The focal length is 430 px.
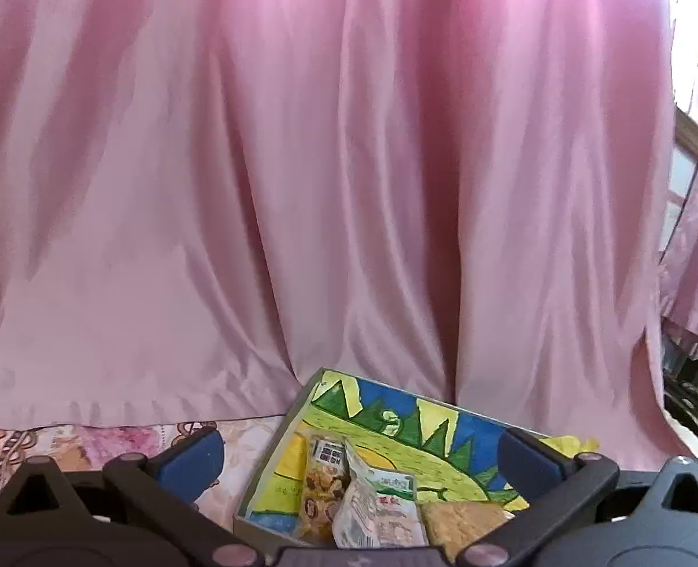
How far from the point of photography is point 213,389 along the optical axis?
44.6 centimetres

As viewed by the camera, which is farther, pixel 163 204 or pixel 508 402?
pixel 508 402

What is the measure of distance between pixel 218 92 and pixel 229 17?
7.9cm

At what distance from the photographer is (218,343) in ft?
1.63

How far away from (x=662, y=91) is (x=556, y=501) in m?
0.57

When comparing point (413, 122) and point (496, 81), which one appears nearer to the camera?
point (496, 81)

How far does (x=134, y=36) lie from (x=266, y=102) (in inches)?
7.95

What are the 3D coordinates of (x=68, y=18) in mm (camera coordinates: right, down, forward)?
(-282, -278, 302)

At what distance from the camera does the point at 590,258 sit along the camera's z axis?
0.51 meters

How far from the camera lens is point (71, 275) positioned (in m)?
0.42

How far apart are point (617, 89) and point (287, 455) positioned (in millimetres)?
606

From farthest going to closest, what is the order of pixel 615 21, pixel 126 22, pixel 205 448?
pixel 615 21 → pixel 126 22 → pixel 205 448

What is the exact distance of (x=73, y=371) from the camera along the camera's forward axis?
37.6 cm

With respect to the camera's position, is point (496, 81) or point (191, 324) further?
point (191, 324)

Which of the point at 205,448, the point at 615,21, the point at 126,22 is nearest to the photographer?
the point at 205,448

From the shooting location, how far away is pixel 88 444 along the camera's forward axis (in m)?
0.30

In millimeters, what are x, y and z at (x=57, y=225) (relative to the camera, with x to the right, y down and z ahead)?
(-328, -74, 401)

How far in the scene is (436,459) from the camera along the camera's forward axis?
0.44m

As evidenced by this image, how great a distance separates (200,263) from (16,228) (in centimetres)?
23.3

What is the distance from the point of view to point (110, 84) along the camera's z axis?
39.3cm

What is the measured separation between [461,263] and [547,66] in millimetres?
260

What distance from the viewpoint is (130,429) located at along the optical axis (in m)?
0.35

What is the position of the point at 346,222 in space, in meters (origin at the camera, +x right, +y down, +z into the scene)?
(-0.003, -0.070, 0.486)
